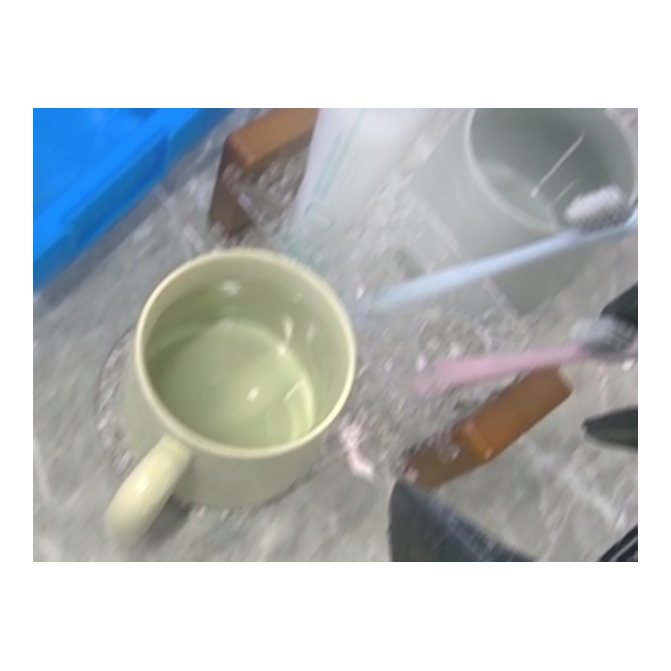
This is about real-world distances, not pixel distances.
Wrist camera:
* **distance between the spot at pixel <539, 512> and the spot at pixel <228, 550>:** 169 mm
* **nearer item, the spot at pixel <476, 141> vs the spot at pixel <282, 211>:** The spot at pixel <282, 211>
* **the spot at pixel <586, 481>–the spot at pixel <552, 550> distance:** 45 mm
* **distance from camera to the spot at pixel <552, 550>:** 417 mm
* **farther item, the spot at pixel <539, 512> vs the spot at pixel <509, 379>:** The spot at pixel <539, 512>
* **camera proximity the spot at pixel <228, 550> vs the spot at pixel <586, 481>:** The spot at pixel <228, 550>
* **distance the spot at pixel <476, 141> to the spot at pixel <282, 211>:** 137 mm
